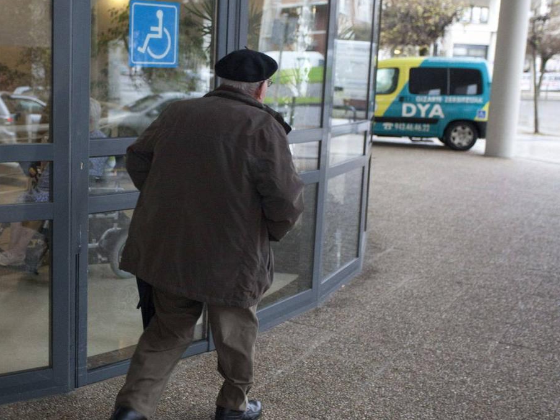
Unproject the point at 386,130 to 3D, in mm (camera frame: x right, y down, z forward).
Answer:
(2470, -1851, 18306)

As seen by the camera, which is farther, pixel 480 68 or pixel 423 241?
pixel 480 68

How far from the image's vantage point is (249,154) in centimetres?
296

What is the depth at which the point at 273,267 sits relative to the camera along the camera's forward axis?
3321 mm

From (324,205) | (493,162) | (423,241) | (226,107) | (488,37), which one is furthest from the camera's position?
(488,37)

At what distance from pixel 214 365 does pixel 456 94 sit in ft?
47.0

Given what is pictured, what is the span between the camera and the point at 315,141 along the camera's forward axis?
5045mm

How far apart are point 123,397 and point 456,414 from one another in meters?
1.61

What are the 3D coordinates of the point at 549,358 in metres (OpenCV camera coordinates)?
(1.57, 0.86, 4.62)

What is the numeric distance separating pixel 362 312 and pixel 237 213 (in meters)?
2.55

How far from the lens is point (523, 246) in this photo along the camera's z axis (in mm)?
7769

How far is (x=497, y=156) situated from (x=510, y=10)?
2928 millimetres

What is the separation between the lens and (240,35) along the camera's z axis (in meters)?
4.25

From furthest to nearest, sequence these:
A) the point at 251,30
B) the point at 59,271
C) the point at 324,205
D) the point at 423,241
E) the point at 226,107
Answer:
the point at 423,241 → the point at 324,205 → the point at 251,30 → the point at 59,271 → the point at 226,107

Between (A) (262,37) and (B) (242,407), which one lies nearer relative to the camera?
(B) (242,407)

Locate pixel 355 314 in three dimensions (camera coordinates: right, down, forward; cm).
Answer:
(51, 70, 527)

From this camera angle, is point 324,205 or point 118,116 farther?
point 324,205

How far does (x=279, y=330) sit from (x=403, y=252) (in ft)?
8.87

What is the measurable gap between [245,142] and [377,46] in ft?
12.5

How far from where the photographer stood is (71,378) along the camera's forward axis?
374cm

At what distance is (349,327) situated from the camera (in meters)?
4.97

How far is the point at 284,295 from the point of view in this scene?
16.6 feet

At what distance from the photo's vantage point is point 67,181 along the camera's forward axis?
3.54 m
